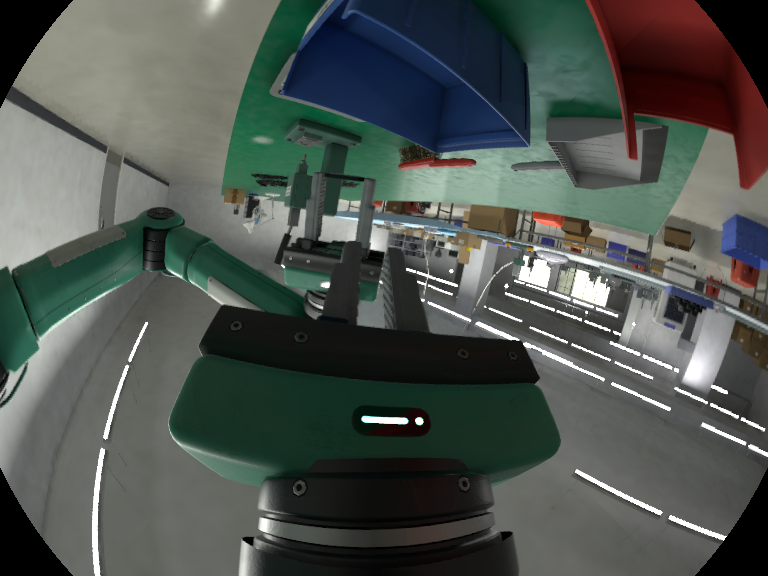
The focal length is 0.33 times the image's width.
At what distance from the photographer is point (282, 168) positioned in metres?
1.129

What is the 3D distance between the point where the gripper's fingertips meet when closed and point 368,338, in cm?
9.4

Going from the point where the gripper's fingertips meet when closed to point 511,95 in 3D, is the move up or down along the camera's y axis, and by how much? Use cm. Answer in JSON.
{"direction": "up", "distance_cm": 17.4}

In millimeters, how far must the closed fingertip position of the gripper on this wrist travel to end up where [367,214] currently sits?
106

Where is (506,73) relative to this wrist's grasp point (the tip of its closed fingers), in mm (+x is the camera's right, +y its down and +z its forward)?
(131, -197, 8)

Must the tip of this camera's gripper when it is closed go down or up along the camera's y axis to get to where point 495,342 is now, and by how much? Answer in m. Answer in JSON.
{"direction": "down", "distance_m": 0.039}

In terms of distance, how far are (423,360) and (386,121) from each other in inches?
11.97

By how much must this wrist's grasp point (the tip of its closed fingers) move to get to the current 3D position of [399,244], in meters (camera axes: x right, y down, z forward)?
(0.787, -2.167, 12.535)

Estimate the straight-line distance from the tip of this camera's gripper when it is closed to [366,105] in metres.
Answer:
0.216

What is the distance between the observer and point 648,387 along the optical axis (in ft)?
9.870

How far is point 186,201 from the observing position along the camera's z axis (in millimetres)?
7147

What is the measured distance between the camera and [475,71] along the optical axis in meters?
0.147

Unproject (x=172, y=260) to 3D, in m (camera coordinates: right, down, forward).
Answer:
(-0.337, -0.044, 0.307)

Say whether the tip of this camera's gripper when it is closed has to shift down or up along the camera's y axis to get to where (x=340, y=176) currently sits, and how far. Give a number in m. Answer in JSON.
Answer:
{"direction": "up", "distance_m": 0.092}

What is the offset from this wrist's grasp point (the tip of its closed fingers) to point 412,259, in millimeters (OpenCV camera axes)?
(1600, -1572, 13986)

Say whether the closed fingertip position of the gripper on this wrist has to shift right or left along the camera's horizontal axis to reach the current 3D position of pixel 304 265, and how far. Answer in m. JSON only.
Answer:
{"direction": "left", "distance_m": 0.080}

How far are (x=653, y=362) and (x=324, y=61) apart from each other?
9.355m

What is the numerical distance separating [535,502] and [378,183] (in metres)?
3.190

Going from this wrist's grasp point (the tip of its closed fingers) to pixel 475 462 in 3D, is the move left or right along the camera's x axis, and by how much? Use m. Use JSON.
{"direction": "right", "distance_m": 0.030}

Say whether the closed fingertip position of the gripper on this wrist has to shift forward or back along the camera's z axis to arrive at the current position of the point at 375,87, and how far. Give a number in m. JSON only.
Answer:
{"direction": "forward", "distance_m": 0.083}
